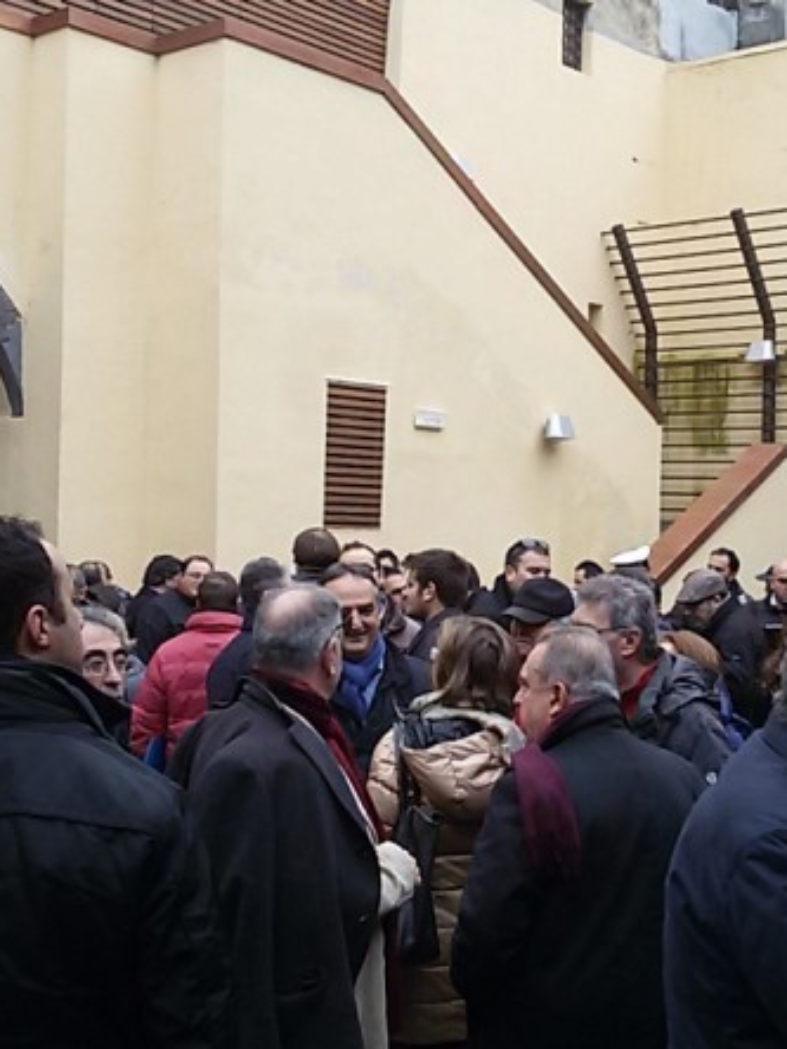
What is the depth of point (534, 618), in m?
5.043
